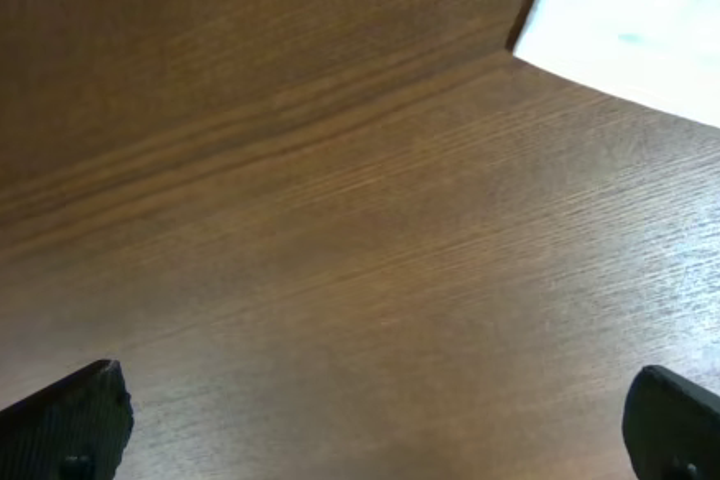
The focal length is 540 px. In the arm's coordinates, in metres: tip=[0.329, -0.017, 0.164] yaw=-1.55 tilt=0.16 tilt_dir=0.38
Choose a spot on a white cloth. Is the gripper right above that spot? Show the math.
White cloth: at (719, 10)
Going straight down, the gripper lands at: (398, 167)
Offset right in the image ≈ 0.139 m
Offset up in the image ≈ 0.073 m
Image right, in the arm's axes = (cos(yaw), sin(yaw)) = (cos(-1.55), sin(-1.55)) = (0.021, -1.000)
Image up, in the arm's axes = (-sin(yaw), cos(yaw)) = (1.000, 0.021)
Move = offset right · image right + offset up · image up = 0.139 · (0.021, -1.000) + 0.073 · (1.000, 0.021) = (0.076, -0.137) m
New position = tip + move = (0.329, -0.017) + (0.076, -0.137) = (0.405, -0.154) m
Distance to move = √(0.076² + (-0.137)²) = 0.157 m
Lined up (within 0.02 m)? 0.157 ≥ 0.02, so no
